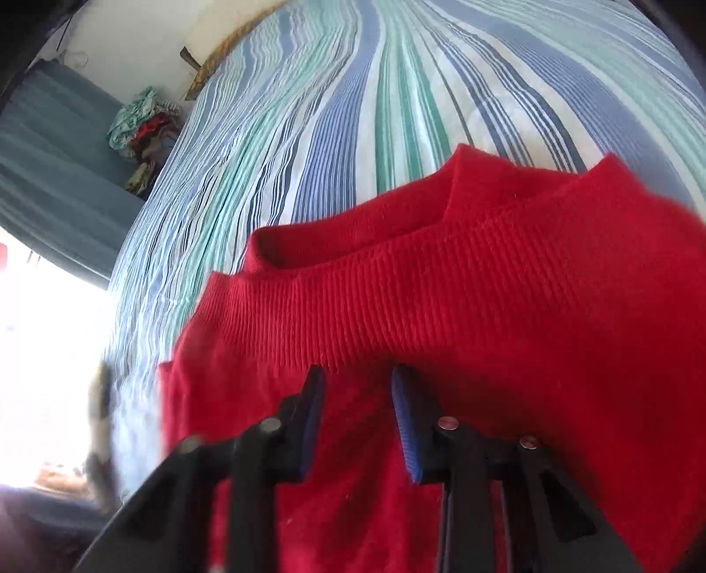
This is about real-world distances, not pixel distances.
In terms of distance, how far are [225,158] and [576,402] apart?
0.497 metres

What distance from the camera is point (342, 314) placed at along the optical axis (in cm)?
12.4

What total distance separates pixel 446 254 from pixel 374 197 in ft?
0.200

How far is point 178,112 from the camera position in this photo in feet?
4.197

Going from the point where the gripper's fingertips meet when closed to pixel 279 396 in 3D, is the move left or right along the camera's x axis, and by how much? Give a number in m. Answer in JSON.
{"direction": "left", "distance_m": 0.041}

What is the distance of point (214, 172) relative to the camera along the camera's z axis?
1.181ft

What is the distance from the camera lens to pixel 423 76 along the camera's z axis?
17.2 cm

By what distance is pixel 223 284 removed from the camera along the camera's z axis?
0.184 metres

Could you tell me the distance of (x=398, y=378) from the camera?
0.098 metres

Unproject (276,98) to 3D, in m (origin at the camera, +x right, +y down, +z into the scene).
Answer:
(-0.157, -0.399, 0.408)

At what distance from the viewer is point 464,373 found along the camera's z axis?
0.299 feet

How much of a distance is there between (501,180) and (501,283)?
48mm

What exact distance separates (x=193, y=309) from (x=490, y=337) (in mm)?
249

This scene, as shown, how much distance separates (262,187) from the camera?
0.764 ft

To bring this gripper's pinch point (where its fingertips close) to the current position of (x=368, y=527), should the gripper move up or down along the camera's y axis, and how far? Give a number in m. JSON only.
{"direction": "down", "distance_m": 0.059}

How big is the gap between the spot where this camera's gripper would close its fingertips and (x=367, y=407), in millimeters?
22

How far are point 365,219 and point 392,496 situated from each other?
13.3 centimetres

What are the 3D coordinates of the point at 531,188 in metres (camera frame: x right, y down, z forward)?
(0.076, -0.049, 0.092)

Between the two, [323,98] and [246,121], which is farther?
[246,121]

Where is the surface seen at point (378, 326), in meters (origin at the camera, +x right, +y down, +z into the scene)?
(0.009, 0.010, 0.112)

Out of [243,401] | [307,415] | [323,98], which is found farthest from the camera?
[323,98]

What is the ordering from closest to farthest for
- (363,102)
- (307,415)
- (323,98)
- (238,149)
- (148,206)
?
1. (307,415)
2. (363,102)
3. (323,98)
4. (238,149)
5. (148,206)

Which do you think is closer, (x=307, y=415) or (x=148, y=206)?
(x=307, y=415)

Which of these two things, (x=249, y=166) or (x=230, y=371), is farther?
(x=249, y=166)

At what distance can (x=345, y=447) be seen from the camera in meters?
0.106

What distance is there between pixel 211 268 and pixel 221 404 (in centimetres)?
13.8

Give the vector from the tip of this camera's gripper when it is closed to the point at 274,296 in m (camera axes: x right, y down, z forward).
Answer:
(-0.048, -0.039, 0.022)
